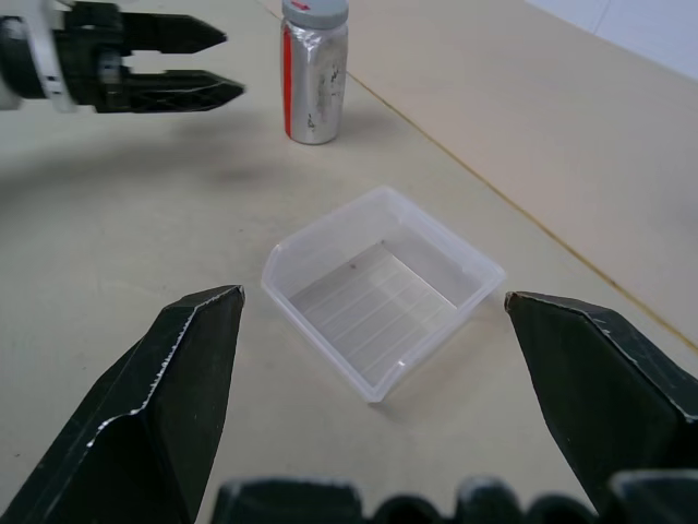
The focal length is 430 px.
Of point x=75, y=40 and point x=290, y=55, is the latter farther from the camera? Return a boolean.
=> True
Of point x=507, y=217 and point x=113, y=284, is the latter farther from the camera? Return a boolean.
=> False
Of point x=630, y=257 and point x=326, y=312, is the latter farther from the camera? Return a boolean.
=> False
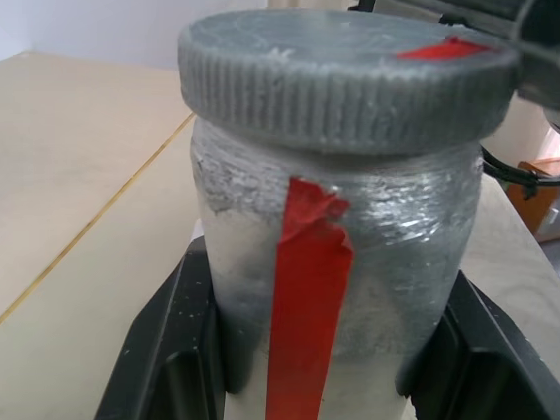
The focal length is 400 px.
Of the jar at x=379, y=235 and point x=541, y=323, is the latter farther from the camera? Return a boolean.
=> True
Of point x=519, y=272 and point x=420, y=348, is the latter farther from the camera? Return a boolean.
=> False
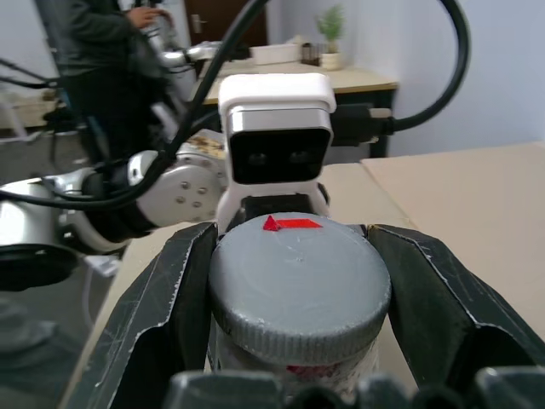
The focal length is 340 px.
Of point x=95, y=250 and the grey lid at x=297, y=273, is the latter farther from the camera? Return a boolean.
=> False
Of point x=381, y=239 and point x=443, y=301, is the latter farther from the camera? Return a boolean.
=> False
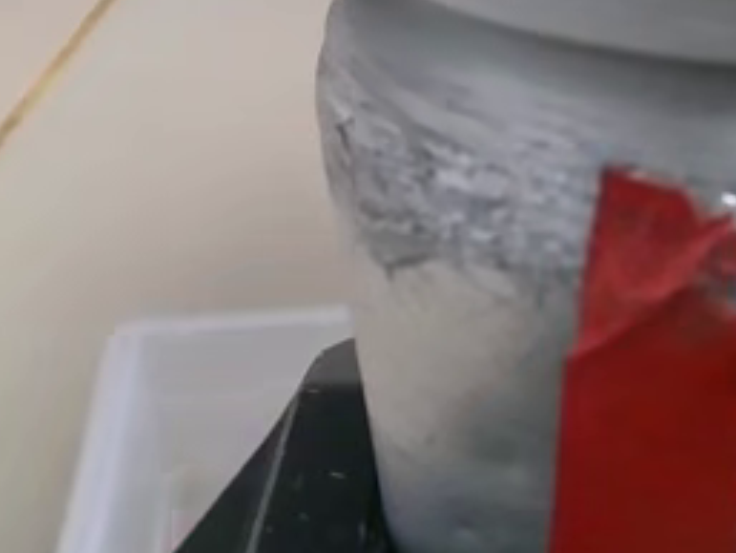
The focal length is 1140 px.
Of point x=55, y=32 and point x=473, y=411, is the latter farther from the camera? Return a boolean.
=> False
